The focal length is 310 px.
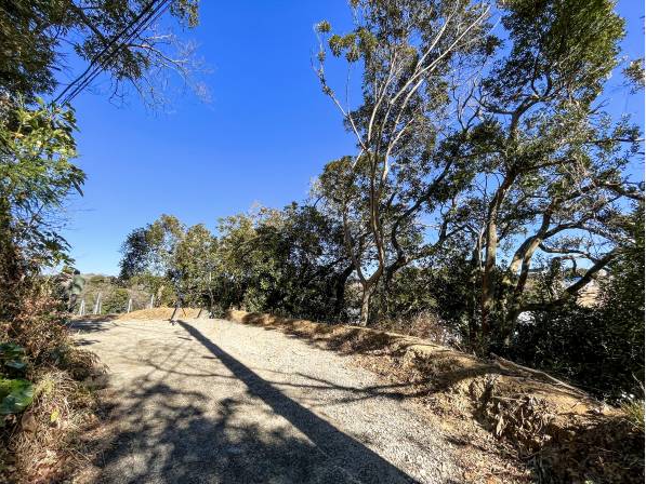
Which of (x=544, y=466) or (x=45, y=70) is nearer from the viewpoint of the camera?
(x=544, y=466)

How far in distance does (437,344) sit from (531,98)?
6.42 m

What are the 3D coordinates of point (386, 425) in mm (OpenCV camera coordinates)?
(691, 1991, 3330)

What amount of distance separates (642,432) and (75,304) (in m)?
9.02

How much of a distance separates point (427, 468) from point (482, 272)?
281 inches

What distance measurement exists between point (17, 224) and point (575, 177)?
7.78 metres

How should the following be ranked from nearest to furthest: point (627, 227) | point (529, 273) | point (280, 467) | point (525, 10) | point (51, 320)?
point (280, 467) → point (51, 320) → point (627, 227) → point (525, 10) → point (529, 273)

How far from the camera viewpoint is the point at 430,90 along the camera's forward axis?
8743 mm

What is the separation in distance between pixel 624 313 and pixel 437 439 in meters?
3.25

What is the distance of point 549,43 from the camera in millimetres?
6818

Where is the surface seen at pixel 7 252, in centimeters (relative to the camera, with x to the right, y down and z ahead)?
(-323, 11, 313)

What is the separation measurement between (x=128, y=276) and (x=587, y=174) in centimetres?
2463

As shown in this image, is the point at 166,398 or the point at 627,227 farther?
the point at 627,227

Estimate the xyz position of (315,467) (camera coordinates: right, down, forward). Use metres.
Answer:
(-0.06, 1.88, 2.56)

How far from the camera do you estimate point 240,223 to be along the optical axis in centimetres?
1252

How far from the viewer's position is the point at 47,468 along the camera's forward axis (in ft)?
7.13

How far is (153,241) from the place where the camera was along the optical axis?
20.0 m

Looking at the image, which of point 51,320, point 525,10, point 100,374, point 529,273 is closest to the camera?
point 51,320

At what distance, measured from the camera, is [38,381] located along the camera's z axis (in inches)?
98.8

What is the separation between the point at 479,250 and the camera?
867 centimetres

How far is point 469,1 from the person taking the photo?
25.2ft

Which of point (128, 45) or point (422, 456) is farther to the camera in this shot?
point (128, 45)

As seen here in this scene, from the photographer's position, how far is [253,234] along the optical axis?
11.8 m
